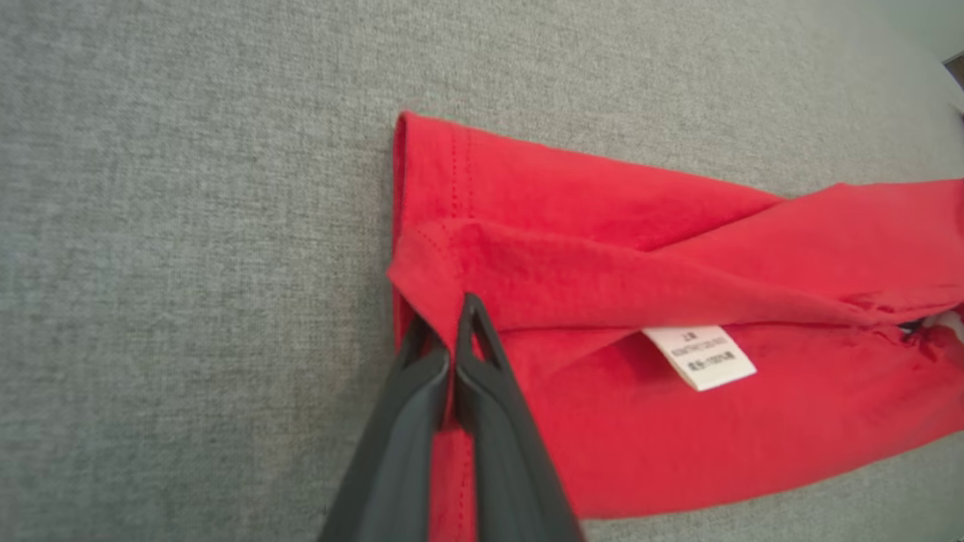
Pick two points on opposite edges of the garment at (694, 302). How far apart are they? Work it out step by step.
Actual span: about 12.3 cm
Edge pixels: (672, 510), (708, 179)
Span in the image = sqrt((708 - 672)^2 + (510 - 179)^2) = 333 px
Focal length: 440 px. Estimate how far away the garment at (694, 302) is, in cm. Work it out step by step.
Distance = focal length * actual span / span in the image = 440 * 12.3 / 333 = 16.3 cm
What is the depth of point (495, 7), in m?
0.155
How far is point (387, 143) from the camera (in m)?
0.125
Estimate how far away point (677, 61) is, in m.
0.188
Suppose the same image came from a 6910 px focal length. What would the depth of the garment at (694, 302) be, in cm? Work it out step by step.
Distance = focal length * actual span / span in the image = 6910 * 12.3 / 333 = 255.2 cm
